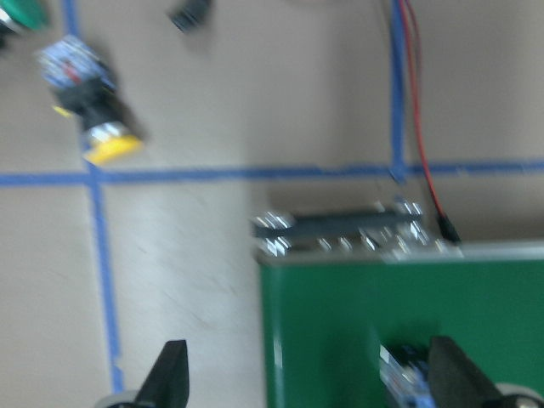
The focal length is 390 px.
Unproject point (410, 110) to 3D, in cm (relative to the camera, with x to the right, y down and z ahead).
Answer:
(10.9, -7.5, 31.4)

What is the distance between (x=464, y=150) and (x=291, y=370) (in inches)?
8.62

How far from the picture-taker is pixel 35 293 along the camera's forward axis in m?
0.326

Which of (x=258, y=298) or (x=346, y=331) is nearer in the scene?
(x=346, y=331)

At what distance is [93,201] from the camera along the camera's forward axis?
31.7 centimetres

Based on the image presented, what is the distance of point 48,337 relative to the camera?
0.333 m

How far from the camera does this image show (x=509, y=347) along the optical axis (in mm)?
270

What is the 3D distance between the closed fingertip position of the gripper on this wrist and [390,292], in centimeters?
12.2

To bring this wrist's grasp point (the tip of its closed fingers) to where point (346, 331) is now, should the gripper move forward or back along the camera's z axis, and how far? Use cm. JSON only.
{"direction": "forward", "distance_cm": 10.5}

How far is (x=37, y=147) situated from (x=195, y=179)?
0.125m

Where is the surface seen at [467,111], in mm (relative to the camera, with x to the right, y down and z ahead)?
(155, -75, 316)

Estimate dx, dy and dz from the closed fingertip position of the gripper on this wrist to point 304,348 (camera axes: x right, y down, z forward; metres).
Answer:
(0.008, 0.039, 0.106)

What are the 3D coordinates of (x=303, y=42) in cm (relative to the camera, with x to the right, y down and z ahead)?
(2.3, -12.5, 30.2)

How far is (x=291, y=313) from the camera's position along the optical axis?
26.3 centimetres

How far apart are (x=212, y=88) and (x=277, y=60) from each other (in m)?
0.055

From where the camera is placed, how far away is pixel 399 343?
0.878 ft

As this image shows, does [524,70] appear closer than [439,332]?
No

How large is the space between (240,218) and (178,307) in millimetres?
93

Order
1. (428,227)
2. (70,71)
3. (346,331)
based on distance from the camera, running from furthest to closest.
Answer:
(428,227) → (70,71) → (346,331)

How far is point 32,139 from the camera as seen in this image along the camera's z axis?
307mm

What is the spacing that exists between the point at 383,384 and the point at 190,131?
0.234 metres

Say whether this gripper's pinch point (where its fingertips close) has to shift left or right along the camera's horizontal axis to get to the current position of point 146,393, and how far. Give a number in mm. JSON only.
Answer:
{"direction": "left", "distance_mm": 49}

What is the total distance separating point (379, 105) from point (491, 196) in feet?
0.399

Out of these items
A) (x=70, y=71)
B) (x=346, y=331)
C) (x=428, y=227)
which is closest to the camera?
(x=346, y=331)

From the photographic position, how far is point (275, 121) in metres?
0.312

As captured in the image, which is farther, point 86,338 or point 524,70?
point 86,338

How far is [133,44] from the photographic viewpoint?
11.75 inches
